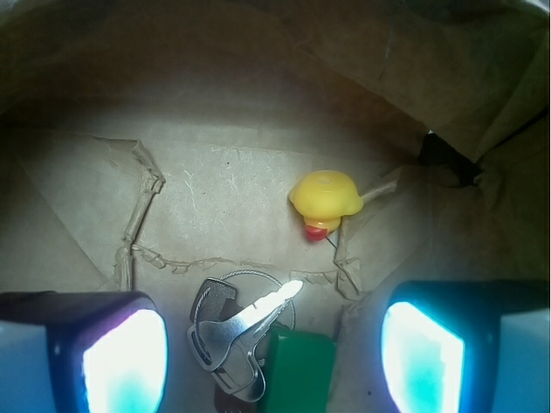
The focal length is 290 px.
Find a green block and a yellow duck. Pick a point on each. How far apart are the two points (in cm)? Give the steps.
Green block: pixel (298, 370), depth ≈ 12.9 cm
Yellow duck: pixel (325, 194), depth ≈ 13.1 cm
Gap across the image ≈ 8.2 cm
Depth gap = 13.1 - 12.9 = 0.2 cm
Distance = sqrt(gap across the image^2 + depth gap^2) = sqrt(8.2^2 + 0.2^2) = 8.2 cm
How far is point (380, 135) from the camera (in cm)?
15.4
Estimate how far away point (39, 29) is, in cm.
9.2
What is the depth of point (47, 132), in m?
0.143
